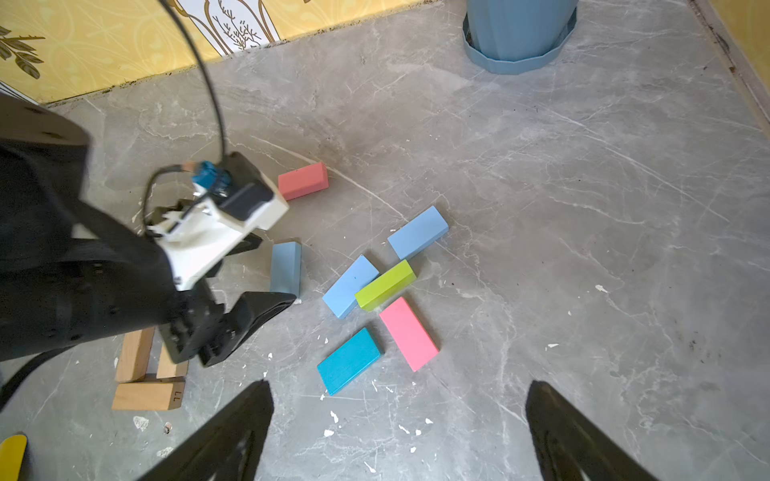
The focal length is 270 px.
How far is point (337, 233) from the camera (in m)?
0.32
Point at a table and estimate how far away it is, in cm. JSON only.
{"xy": [583, 207], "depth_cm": 28.0}
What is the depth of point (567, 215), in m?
0.28
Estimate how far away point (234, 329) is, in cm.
21.2
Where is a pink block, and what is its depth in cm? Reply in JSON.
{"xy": [408, 332], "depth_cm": 25.6}
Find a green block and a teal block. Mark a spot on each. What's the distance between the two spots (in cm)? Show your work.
Green block: pixel (385, 285), depth ≈ 26.2 cm
Teal block: pixel (348, 360), depth ≈ 25.7 cm
Gap across the image ≈ 7.5 cm
Depth gap = 26.2 − 25.7 = 0.5 cm
Total distance = √(gap across the image² + depth gap²) = √(7.5² + 0.5²) = 7.5 cm
